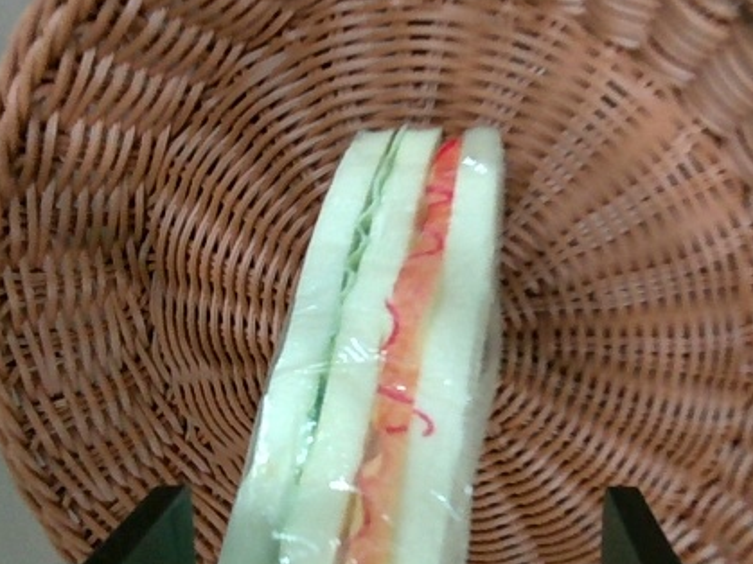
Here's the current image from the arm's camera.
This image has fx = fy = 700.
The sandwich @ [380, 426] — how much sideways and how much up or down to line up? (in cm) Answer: About 0.5 centimeters left and 1.9 centimeters up.
